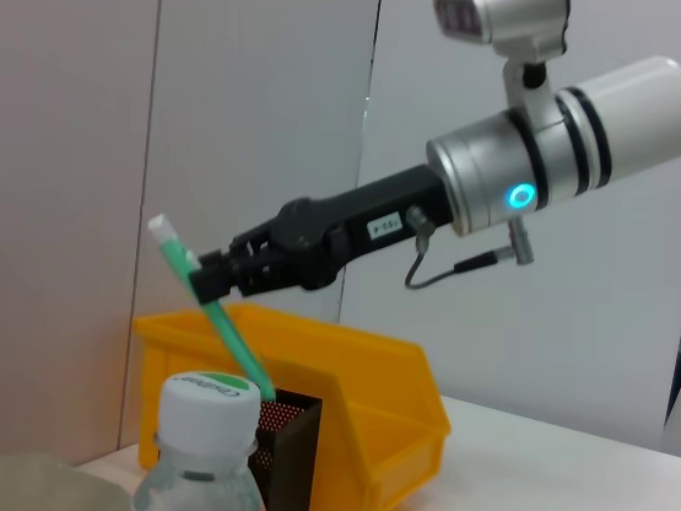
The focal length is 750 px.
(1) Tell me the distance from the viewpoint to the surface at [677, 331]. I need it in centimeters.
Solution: Around 83.2 cm.
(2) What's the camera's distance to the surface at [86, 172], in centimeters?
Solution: Around 53.9 cm.
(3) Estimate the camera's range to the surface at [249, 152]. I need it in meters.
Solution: Roughly 0.729 m.
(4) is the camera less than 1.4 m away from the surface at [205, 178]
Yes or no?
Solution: yes
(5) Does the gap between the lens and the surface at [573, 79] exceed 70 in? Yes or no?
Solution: no
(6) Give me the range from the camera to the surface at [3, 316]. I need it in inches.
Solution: About 19.4 in.
